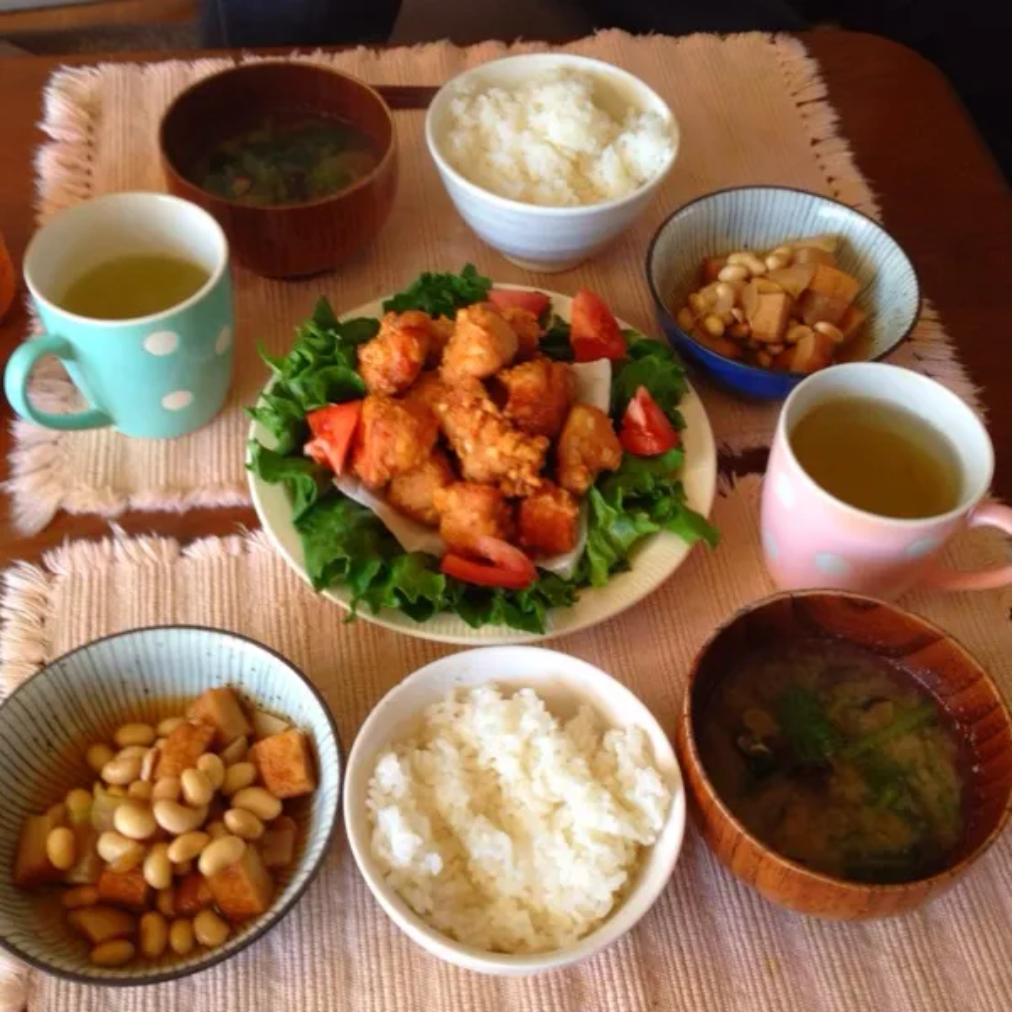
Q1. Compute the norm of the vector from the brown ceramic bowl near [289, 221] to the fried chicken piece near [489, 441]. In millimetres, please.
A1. 162 mm

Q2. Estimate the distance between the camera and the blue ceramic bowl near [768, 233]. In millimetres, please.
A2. 853 mm

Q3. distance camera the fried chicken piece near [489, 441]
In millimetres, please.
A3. 708 mm

